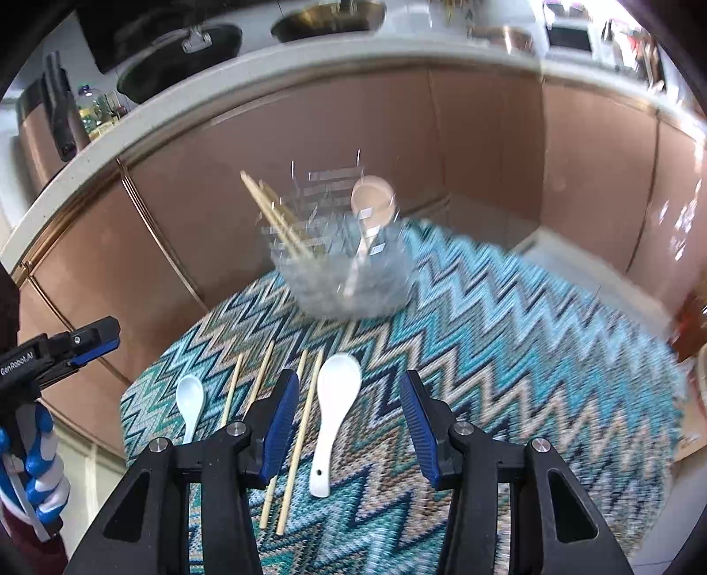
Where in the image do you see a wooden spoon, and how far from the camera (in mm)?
(372, 198), 240 mm

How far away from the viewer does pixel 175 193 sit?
30.9 cm

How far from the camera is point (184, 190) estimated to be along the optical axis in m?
0.314

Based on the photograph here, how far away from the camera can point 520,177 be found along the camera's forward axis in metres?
0.684

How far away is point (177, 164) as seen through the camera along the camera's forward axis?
0.942 ft

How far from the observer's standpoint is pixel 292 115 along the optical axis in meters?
0.331

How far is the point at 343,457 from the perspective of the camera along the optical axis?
20.7cm

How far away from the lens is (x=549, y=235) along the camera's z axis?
889 mm

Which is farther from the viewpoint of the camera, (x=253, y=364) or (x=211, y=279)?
(x=211, y=279)

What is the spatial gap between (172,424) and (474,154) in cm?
80.0

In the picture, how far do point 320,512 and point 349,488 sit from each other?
0.109ft

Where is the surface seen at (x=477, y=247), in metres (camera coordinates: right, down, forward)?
(0.181, -0.085, 0.345)

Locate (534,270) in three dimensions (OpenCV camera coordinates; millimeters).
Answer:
(243, -50, 294)

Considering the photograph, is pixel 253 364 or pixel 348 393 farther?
pixel 253 364

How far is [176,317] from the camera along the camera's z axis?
41.0 cm

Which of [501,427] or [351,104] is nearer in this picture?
[501,427]

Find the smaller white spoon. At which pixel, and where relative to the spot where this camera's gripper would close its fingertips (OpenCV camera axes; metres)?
[190,398], offset (-0.189, 0.070, 0.140)

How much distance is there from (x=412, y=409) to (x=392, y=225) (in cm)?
18.9

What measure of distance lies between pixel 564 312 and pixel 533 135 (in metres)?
0.781

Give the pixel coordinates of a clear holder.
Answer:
(348, 274)

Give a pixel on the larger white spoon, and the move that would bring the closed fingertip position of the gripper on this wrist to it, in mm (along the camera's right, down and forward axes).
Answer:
[333,407], offset (-16, 54, 107)
